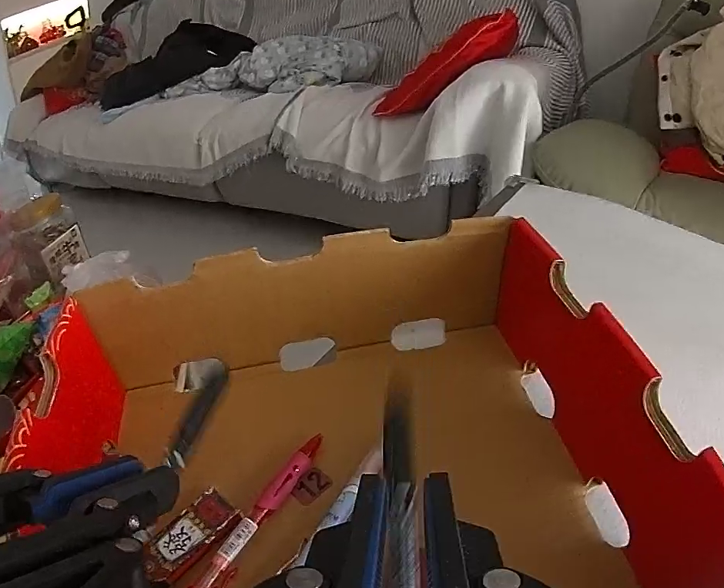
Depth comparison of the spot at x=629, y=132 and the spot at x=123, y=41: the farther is the spot at x=123, y=41.
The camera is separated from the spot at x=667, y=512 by 0.5 ft.
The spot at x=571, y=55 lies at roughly 4.3 ft from the camera.
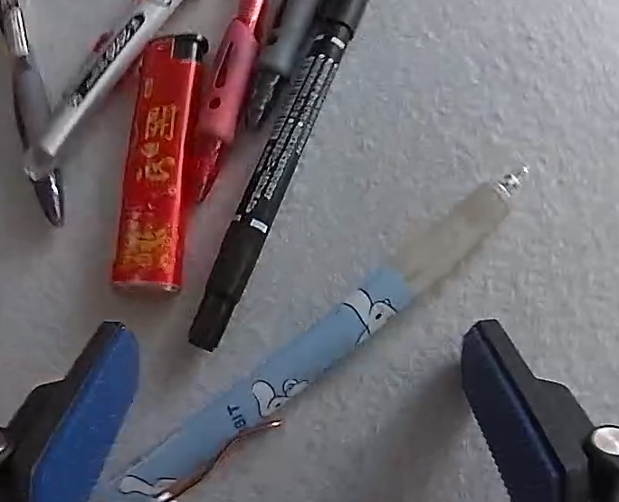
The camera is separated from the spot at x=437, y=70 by 0.5 ft.
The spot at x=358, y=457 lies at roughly 0.4 ft from the camera.
